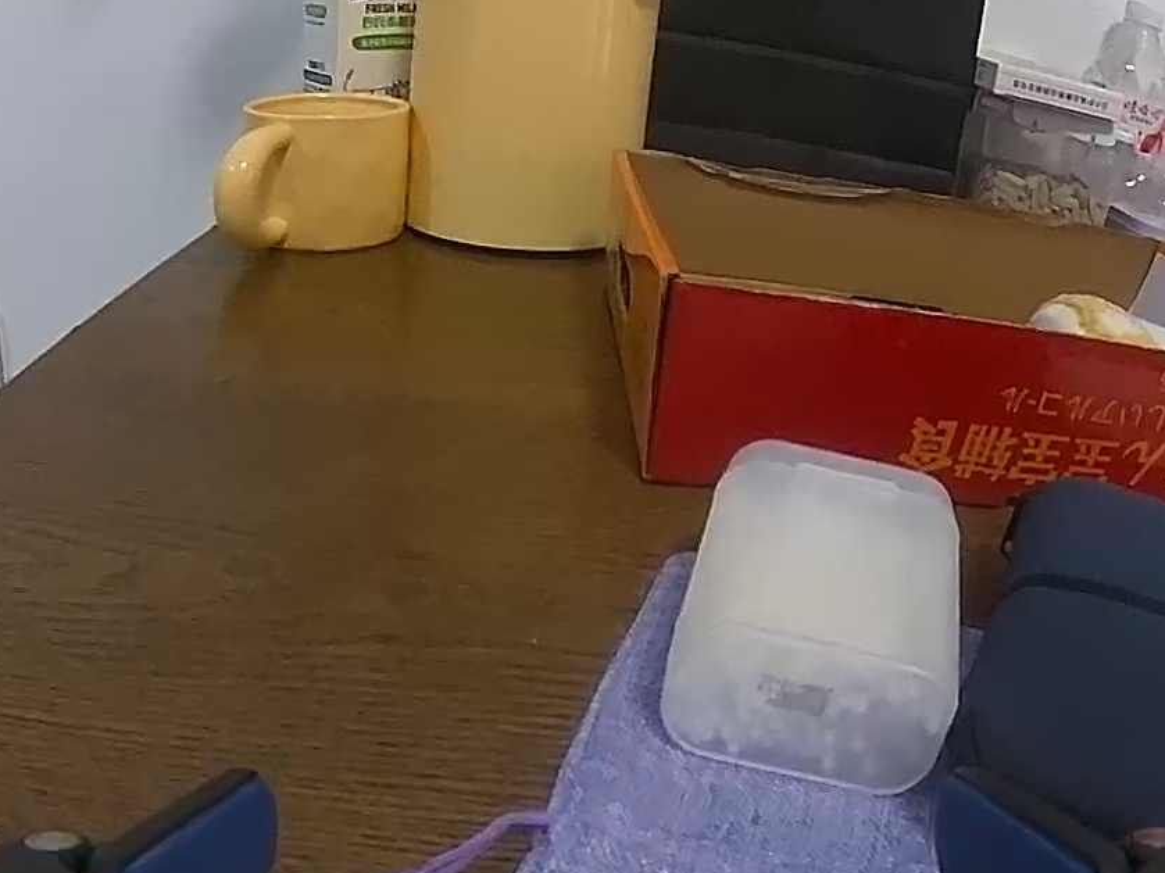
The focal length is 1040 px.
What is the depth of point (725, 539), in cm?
23.7
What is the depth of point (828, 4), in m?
0.619
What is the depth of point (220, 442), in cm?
34.3
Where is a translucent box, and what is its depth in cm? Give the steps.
Position in the image: (817, 615)
Endpoints: (687, 586), (962, 650)
Size in the image = √((962 − 687)² + (650 − 586)²) = 282 px
True size ≈ 6.3 cm
Distance from the camera = focal length × true size ÷ size in the image = 1040 × 6.3 ÷ 282 = 23.2 cm
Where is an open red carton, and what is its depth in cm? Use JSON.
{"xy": [1004, 426], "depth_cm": 33.7}
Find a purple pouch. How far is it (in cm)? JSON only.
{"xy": [726, 870], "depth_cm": 19.3}
